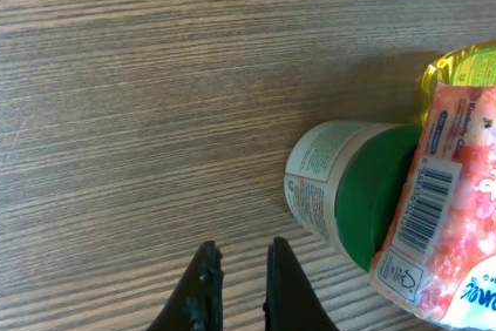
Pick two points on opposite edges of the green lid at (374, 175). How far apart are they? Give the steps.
Real span ≈ 5.2 cm
Opposite edges: (349, 253), (390, 128)
Span in the image = √((390 − 349)² + (253 − 128)²) = 132 px
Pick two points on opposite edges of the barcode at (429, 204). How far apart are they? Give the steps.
Real span ≈ 1.1 cm
Opposite edges: (411, 198), (445, 210)
Span in the image = √((445 − 411)² + (210 − 198)²) = 36 px
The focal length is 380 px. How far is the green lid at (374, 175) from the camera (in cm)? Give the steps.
Distance = focal length × real span / span in the image = 380 × 5.2 / 132 = 15.0 cm
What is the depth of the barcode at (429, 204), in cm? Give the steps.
Distance = focal length × real span / span in the image = 380 × 1.1 / 36 = 11.6 cm
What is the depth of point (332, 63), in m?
0.220
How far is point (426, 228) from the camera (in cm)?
11.7
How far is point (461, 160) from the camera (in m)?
0.114
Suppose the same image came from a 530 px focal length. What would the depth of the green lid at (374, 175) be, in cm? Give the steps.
Distance = focal length × real span / span in the image = 530 × 5.2 / 132 = 20.9 cm
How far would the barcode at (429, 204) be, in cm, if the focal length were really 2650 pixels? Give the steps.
Distance = focal length × real span / span in the image = 2650 × 1.1 / 36 = 81.0 cm
